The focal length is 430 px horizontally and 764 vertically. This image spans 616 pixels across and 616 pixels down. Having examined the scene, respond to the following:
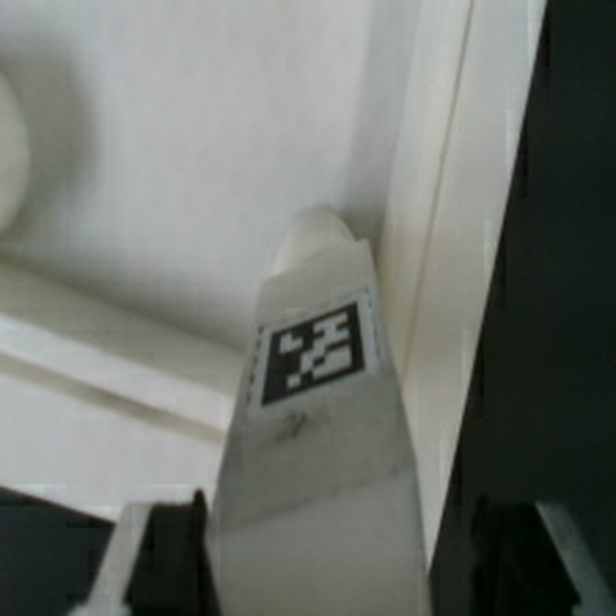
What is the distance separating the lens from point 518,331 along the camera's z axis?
168mm

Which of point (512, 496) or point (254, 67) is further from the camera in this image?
point (512, 496)

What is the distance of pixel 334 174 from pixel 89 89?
0.268 ft

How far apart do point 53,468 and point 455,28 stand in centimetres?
13.7

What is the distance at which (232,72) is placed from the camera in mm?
145

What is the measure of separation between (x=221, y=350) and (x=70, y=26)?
0.076 metres

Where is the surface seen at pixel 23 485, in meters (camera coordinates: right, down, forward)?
(-0.085, 0.030, 0.128)

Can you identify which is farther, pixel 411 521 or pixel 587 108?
pixel 587 108

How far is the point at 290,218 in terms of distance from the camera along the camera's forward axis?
6.01 inches

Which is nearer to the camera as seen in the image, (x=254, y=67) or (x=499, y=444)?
(x=254, y=67)

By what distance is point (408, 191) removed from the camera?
0.439 feet

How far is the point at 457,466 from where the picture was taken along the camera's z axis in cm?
17.4

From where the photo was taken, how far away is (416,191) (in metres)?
0.129

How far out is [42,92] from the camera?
14.0cm

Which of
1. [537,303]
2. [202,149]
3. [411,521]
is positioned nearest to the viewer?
[411,521]

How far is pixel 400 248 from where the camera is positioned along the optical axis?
134 mm

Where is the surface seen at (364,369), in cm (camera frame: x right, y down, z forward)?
(1.0, 0.7, 8.2)

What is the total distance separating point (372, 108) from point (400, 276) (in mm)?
38

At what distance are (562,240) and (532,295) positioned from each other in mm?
16

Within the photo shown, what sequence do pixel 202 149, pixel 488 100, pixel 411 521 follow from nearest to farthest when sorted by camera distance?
1. pixel 411 521
2. pixel 488 100
3. pixel 202 149

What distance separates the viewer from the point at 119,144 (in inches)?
5.68

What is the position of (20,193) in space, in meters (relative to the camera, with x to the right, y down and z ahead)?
(-0.095, -0.020, 0.141)
